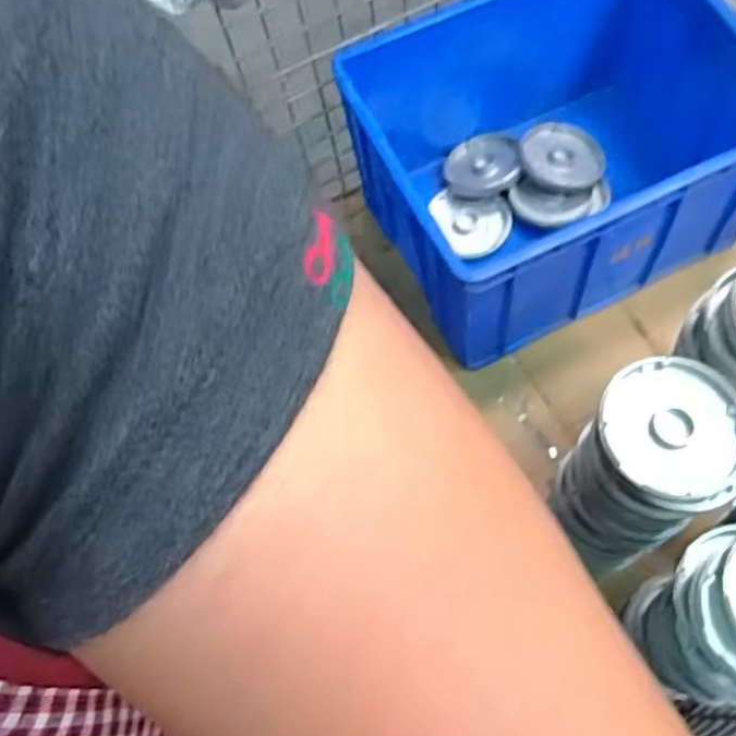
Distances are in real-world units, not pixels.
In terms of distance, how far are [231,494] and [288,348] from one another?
0.081ft

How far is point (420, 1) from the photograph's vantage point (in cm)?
105.0

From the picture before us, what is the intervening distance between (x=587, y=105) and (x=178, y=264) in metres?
1.248

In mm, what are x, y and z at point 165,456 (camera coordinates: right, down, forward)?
(-30, 13, 112)

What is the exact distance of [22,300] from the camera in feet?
0.341

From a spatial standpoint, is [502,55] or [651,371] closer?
[651,371]

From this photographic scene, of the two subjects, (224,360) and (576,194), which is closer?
(224,360)

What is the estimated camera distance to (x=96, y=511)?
11.3 centimetres

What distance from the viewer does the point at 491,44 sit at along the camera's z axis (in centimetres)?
122.9

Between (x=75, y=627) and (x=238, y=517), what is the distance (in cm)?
3.5

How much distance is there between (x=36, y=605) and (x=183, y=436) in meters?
0.042

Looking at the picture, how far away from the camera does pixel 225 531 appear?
118 mm

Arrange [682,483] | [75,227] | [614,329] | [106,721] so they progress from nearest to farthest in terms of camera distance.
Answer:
1. [75,227]
2. [106,721]
3. [682,483]
4. [614,329]

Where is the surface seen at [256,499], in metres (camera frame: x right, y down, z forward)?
(-0.017, 0.021, 0.119)

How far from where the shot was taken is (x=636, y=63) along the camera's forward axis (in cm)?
114.5

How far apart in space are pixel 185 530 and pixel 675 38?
1.199m

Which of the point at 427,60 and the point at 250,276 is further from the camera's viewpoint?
the point at 427,60

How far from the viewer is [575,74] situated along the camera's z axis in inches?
47.48

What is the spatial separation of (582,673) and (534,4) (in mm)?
1206

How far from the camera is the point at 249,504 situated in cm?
11.9

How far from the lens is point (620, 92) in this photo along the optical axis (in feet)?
3.872

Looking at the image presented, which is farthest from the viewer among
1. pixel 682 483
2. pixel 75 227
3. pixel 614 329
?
pixel 614 329

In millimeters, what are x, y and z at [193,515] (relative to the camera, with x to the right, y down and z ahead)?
(-26, 23, 116)
